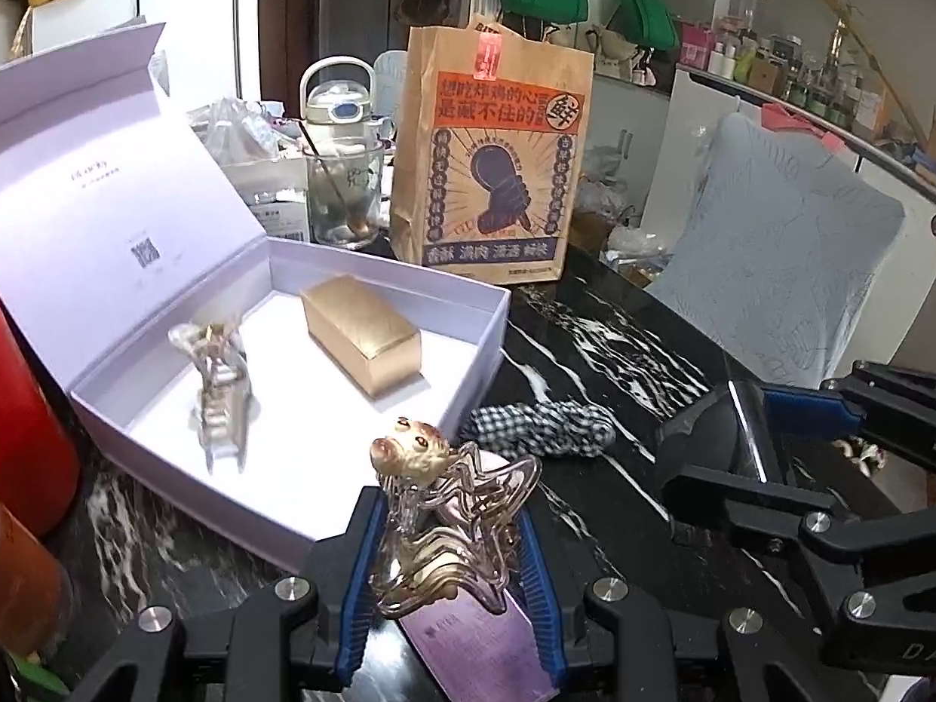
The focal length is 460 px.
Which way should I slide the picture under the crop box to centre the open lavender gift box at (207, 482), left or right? Right.
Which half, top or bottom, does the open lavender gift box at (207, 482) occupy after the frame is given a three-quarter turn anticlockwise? Top.
